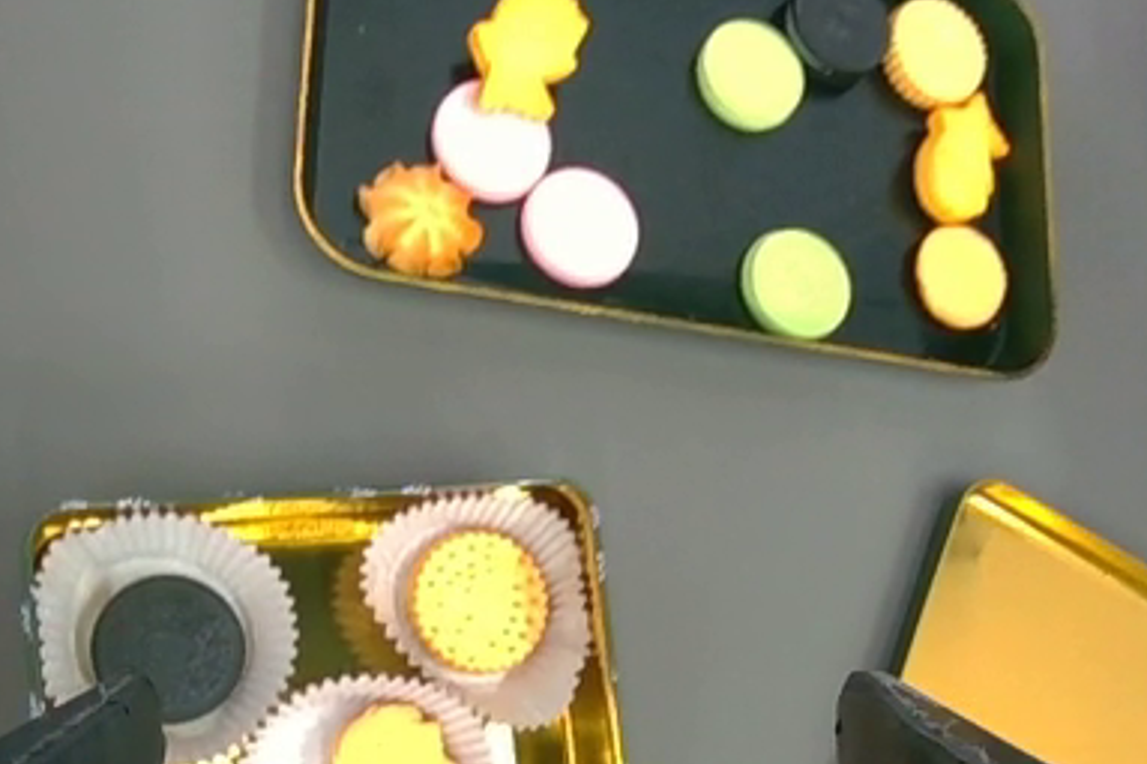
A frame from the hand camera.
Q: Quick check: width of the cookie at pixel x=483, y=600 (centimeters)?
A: Roughly 4.8 centimetres
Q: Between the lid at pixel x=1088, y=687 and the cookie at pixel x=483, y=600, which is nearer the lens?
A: The cookie
